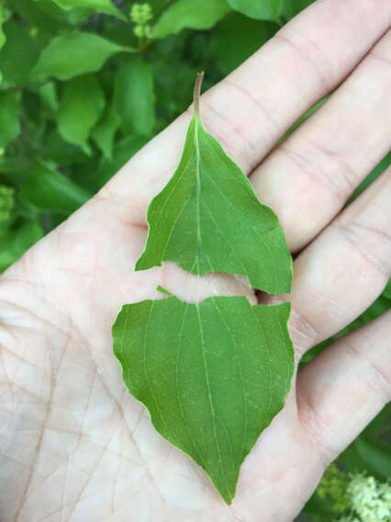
[request] If I'm looking through this camera, how far away is the spot at pixel (308, 246)?
[reply] 10 in.
[request] What's the distance to the lower leaf half near (206, 375) from the camera position?
[reply] 8 in.
[request] Depth to the upper leaf half near (215, 220), please.
[reply] 9 in.
[request] Give me the depth of the plant stem near (197, 92).
[reply] 9 in.
[request] What is the distance between the camera and the spot at pixel (27, 405)?
[reply] 9 in.
[request] From where this photo was taken, how far away is the spot at pixel (251, 203)?
[reply] 9 in.
[request] Distance of the spot at pixel (240, 374) from camera < 4 in?
[reply] Nope.
